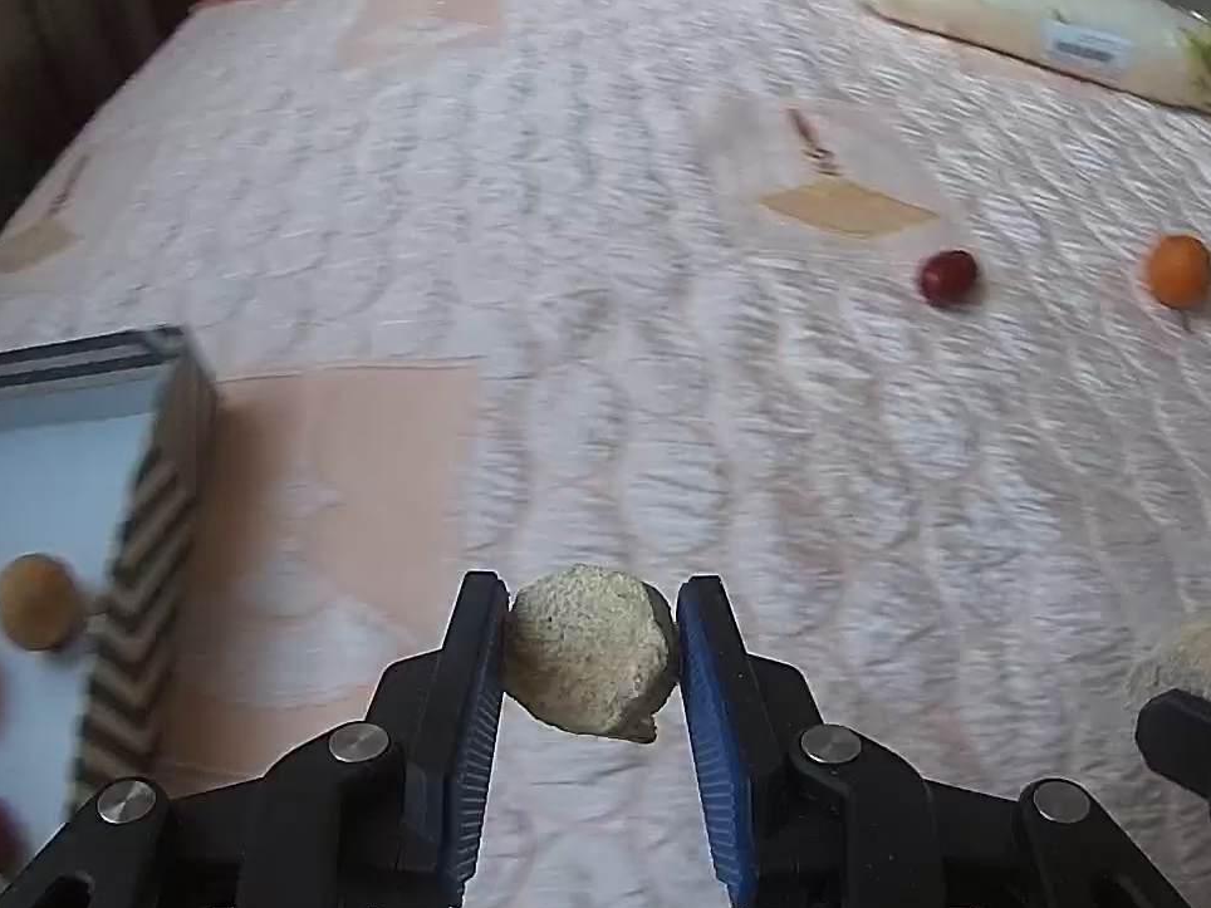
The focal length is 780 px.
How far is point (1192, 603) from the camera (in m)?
0.18
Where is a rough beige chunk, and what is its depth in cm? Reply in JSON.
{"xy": [587, 631], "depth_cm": 11.3}
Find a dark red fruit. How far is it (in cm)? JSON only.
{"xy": [950, 274], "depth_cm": 25.3}
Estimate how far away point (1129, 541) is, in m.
0.19
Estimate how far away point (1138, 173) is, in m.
0.33
